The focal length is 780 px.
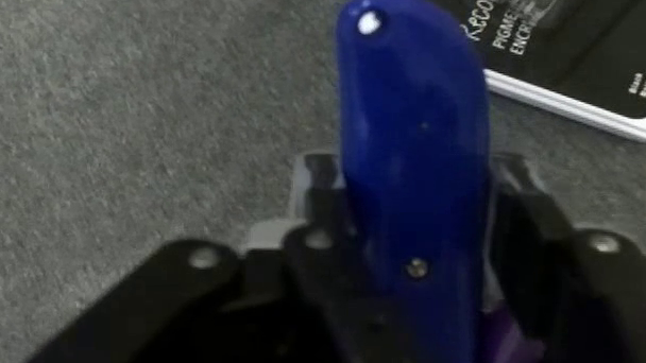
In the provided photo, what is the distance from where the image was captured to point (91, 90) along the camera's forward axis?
0.340 metres

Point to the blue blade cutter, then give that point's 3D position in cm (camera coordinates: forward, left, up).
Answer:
(413, 110), at (14.4, -1.7, 1.3)

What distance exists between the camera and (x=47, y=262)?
32.7cm

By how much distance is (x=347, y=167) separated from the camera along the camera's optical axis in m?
0.155

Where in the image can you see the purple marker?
(505, 346)

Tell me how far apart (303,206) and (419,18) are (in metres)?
0.041

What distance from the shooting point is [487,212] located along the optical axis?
0.162 m

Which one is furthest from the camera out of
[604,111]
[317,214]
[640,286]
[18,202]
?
[18,202]

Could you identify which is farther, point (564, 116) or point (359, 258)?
point (564, 116)

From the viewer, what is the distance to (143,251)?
322 mm

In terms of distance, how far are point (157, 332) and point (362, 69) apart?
6.5 centimetres

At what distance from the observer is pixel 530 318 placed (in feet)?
0.476

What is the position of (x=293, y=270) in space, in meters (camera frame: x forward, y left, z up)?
(0.120, 0.005, -0.013)

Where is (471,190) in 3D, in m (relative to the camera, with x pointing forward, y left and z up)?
(0.153, -0.028, -0.002)

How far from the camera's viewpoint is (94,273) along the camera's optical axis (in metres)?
0.323

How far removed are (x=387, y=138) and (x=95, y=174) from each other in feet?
0.709

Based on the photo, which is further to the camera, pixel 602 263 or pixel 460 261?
pixel 460 261

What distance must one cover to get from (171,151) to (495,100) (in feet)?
0.447

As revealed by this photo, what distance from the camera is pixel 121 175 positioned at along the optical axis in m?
0.330
